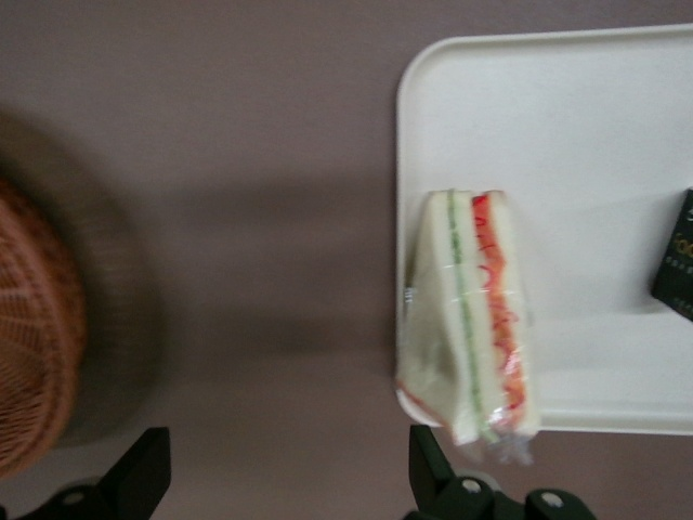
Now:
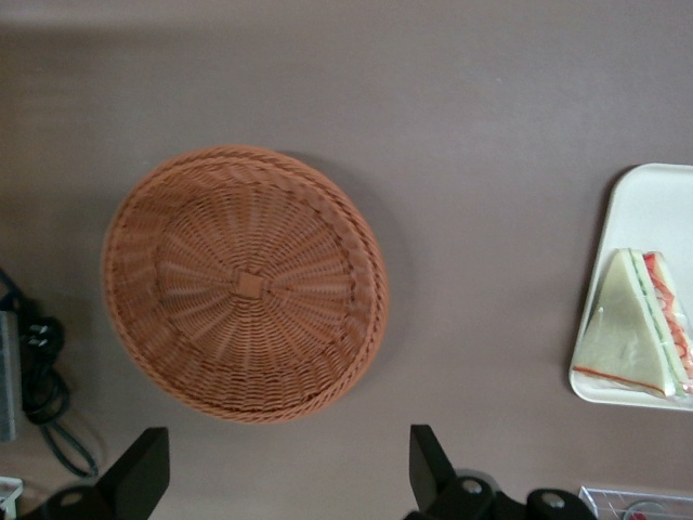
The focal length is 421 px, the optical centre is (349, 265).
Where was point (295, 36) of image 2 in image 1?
out of view
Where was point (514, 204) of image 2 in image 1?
[257, 136]
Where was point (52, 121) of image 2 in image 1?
out of view
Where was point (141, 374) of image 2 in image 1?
out of view
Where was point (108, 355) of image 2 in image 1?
out of view
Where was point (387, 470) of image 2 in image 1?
out of view
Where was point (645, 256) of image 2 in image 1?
[476, 199]
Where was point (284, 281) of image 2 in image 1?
out of view
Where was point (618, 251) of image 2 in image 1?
[432, 195]
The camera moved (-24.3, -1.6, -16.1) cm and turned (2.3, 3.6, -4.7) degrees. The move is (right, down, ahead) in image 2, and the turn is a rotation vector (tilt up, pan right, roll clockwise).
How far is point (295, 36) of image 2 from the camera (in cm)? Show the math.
Same point in image 1: out of view, so can't triangulate
Depth by eye: about 40.6 cm
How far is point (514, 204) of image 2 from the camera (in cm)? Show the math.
Same point in image 1: (257, 136)
Lens distortion: small
Without the rotation = (257, 136) rotated by (-2.3, -3.6, 4.7) degrees = (240, 144)
Shift in x = 240 - 514 = -274 px
Pixels from centre = 240 - 349 = -109 px
Depth = (focal length * move right - pixels from centre * move ahead) / shift = (421 * (-24.3) - (-109) * (-16.1)) / (-274) = (-10230.3 - 1754.9) / (-274) = -11985.2 / (-274) = 43.7 cm
